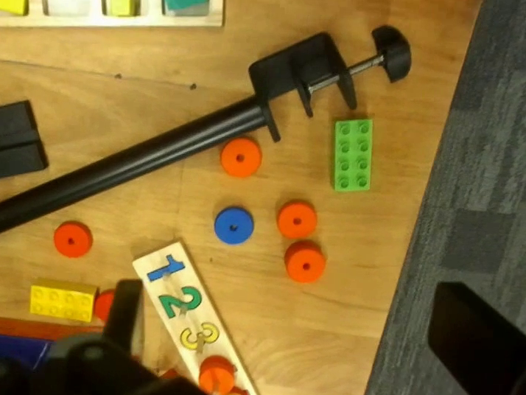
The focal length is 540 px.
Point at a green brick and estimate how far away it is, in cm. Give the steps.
Location: (351, 155)
Edges: (350, 191), (353, 119)
Span in pixels = √((353 - 350)² + (191 - 119)²) = 72 px
Real span ≈ 6.4 cm
Depth = focal length × real span / span in pixels = 540 × 6.4 / 72 = 48.0 cm
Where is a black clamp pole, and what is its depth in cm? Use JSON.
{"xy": [112, 170], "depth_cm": 47.7}
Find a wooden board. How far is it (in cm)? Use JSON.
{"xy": [189, 320], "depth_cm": 56.0}
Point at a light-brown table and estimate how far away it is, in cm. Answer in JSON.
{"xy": [303, 357], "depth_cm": 57.9}
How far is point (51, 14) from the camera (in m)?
0.466
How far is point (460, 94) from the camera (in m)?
1.312
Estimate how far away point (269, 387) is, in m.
0.594
